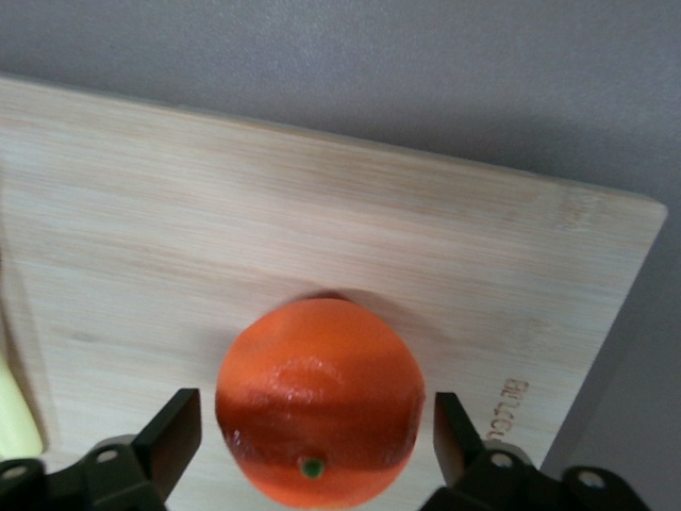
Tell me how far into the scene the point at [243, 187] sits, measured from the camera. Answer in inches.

6.1 in.

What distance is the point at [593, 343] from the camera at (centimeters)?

16.9 cm.

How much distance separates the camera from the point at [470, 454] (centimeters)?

11.4 cm.

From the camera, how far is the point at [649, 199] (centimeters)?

14.9 cm.

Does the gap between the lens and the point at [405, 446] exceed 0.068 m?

Yes.

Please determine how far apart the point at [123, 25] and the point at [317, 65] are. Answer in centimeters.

7.2 cm.

